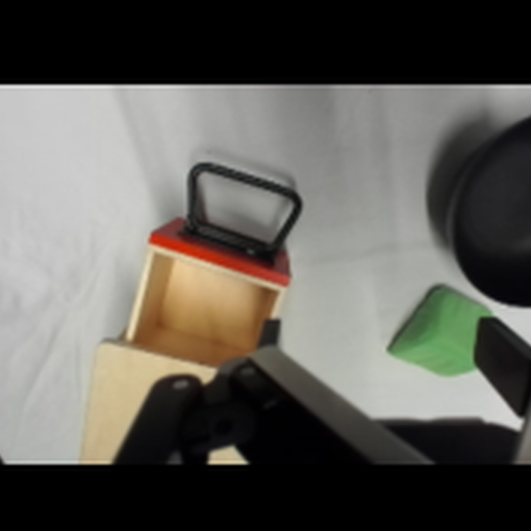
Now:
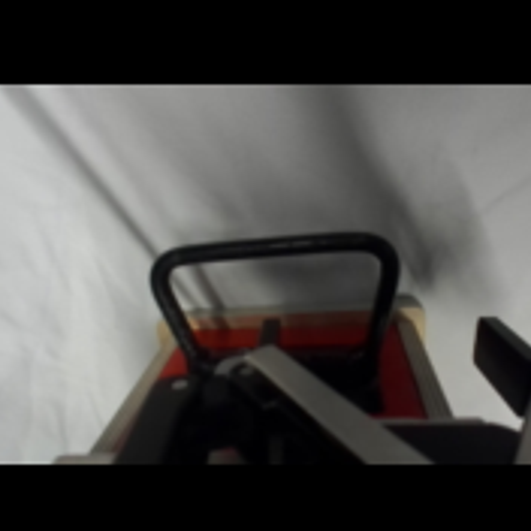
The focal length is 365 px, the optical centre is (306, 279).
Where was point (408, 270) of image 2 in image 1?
hidden
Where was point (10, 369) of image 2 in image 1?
[35, 300]
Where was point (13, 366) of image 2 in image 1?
[38, 298]
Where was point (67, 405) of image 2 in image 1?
[61, 329]
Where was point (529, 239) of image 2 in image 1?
[327, 309]
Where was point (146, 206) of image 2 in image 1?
hidden
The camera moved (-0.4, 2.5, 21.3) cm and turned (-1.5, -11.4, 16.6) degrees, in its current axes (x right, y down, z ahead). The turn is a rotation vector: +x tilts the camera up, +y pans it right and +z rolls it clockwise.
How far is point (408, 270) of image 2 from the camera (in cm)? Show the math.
Same point in image 1: hidden, so can't triangulate
Depth ≈ 20.0 cm
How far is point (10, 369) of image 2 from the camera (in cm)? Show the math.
Same point in image 1: (35, 300)
Lens distortion: small
Without the rotation = (35, 300) rotated by (1.5, 11.4, -16.6) degrees = (148, 347)
Disparity in x = 148 − 10 = 138 px
Pixels from centre = 148 − 306 = -158 px
Depth = (focal length × move right − pixels from centre × move ahead) / disparity = (365 × (-0.4) − (-158) × 21.3) / 138 = (-146 − (-3365.4)) / 138 = 3219.4 / 138 = 23.3 cm
